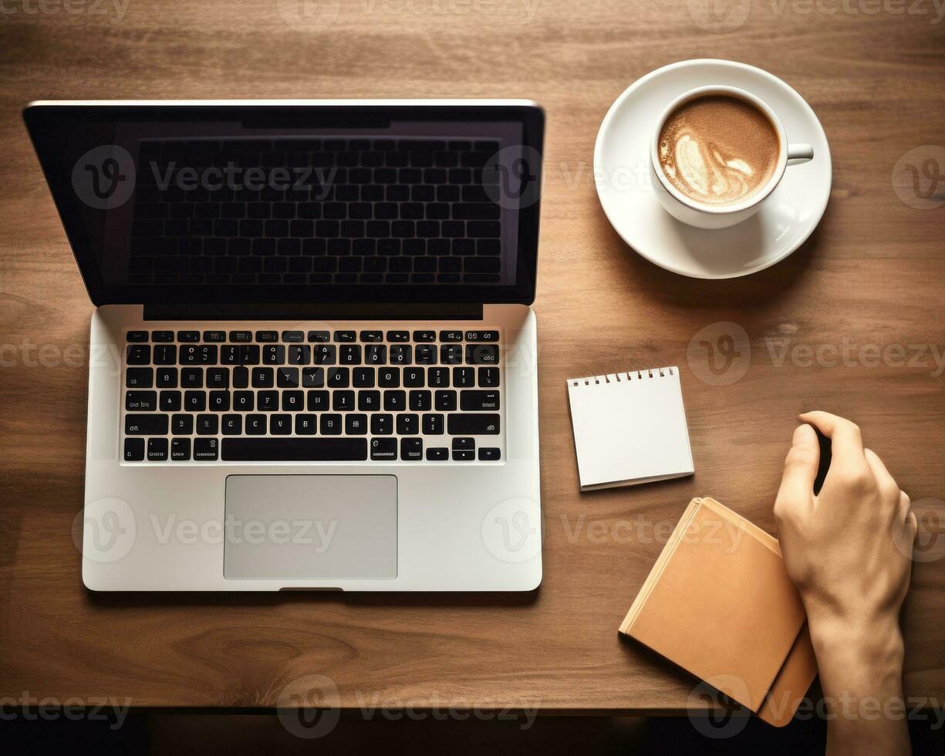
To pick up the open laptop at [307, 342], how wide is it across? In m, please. Approximately 0.325 m.
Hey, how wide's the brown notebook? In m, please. Approximately 0.101 m.
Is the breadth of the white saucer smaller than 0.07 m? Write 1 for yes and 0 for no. 0
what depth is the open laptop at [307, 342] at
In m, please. Approximately 0.723 m.
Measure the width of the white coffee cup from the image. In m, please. Approximately 0.094 m.
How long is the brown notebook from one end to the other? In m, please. Approximately 0.150 m.
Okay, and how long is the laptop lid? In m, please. Approximately 0.310 m.
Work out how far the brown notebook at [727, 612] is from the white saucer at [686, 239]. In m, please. Approximately 0.260 m.
